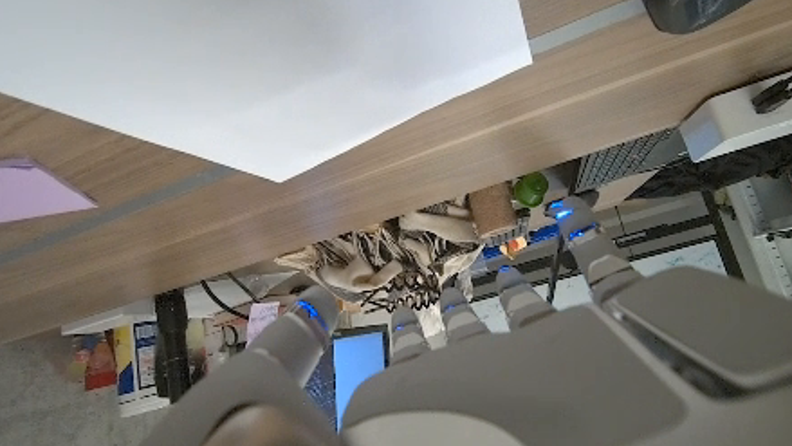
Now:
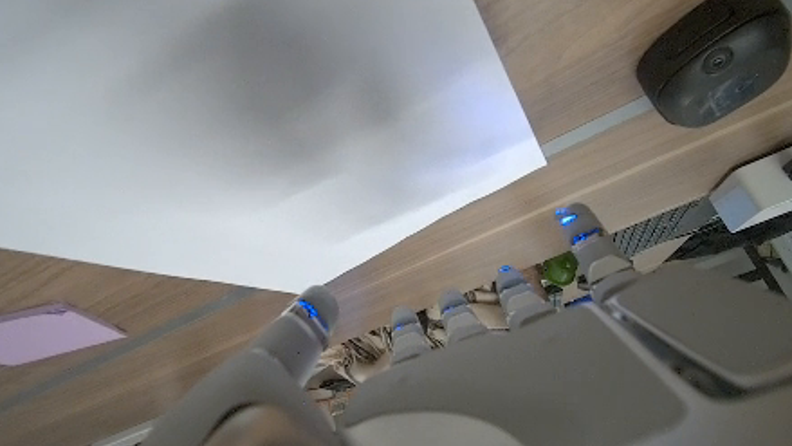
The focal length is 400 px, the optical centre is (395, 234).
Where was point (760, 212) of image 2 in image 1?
[723, 142]
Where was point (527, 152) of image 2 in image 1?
[516, 44]
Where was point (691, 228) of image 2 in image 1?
[658, 163]
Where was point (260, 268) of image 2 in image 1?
[238, 145]
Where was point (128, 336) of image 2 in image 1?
[100, 207]
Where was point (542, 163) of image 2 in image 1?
[528, 61]
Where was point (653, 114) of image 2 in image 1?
[643, 19]
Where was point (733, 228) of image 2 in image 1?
[696, 159]
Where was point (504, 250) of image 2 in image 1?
[480, 159]
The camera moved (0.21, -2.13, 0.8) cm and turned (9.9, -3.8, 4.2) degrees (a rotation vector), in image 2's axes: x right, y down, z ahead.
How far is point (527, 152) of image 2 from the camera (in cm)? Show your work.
Same point in image 1: (516, 44)
Lens distortion: small, but non-square pixels can throw off triangulation
Estimated depth: about 24.0 cm
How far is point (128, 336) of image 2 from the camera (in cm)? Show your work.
Same point in image 1: (100, 207)
Lens distortion: small, but non-square pixels can throw off triangulation
Estimated depth: about 31.1 cm
